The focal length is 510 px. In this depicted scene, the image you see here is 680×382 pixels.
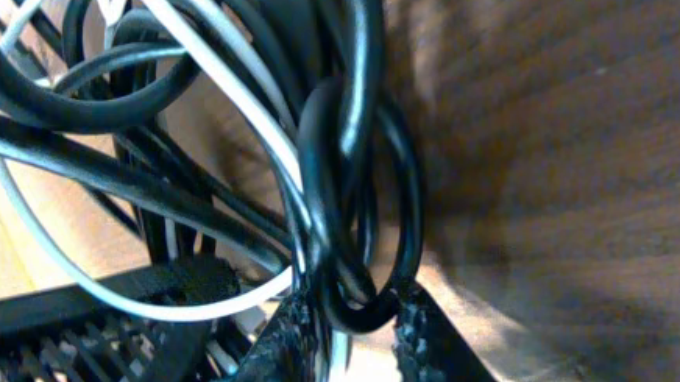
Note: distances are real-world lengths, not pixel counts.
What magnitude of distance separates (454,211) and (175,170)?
0.292ft

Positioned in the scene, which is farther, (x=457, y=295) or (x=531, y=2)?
(x=457, y=295)

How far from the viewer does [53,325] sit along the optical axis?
12.3 cm

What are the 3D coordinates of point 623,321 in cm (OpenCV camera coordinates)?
(4.4, 2.0, 8.0)

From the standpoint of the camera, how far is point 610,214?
7.4 centimetres

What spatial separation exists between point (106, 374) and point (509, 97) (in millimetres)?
109

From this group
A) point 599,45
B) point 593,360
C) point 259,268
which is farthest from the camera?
point 259,268

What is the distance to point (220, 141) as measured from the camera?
0.163m

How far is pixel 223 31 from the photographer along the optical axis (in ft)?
0.360

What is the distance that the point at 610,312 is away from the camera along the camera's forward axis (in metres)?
0.080

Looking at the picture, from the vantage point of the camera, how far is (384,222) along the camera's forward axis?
0.373 ft

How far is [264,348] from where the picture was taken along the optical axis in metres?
0.078

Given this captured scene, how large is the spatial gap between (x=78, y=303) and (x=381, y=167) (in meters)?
0.086

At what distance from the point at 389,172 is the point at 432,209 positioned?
0.51 inches

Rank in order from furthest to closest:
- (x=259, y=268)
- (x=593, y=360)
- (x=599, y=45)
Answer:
1. (x=259, y=268)
2. (x=593, y=360)
3. (x=599, y=45)

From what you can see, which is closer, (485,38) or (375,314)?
(485,38)

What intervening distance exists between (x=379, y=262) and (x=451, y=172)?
0.036 meters

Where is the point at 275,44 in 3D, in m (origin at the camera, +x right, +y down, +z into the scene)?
(-0.014, -0.032, 0.109)

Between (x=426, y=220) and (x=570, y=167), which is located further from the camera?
(x=426, y=220)

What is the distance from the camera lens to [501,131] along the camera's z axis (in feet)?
0.268

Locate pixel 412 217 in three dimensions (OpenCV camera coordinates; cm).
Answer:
(1.4, 0.5, 9.8)

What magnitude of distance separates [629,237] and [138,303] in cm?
11.3

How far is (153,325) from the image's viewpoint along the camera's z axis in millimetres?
138
